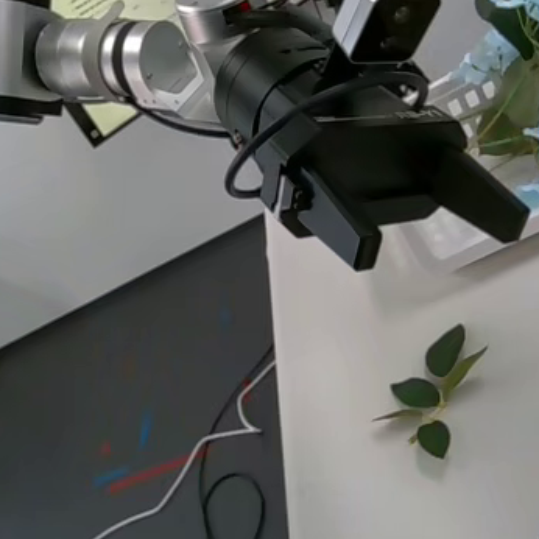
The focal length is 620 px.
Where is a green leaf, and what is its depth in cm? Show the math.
Pixel: (415, 391)
Edge pixels: (393, 392), (438, 392)
Size in pixels = 438 − 393 = 45 px
Physical size ≈ 4.4 cm
Distance from the camera = focal length × physical size / size in pixels = 620 × 4.4 / 45 = 60.6 cm
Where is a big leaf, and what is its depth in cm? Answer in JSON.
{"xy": [447, 349], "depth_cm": 60.0}
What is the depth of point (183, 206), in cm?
278.4
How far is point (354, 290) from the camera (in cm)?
76.8
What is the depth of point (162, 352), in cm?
237.1
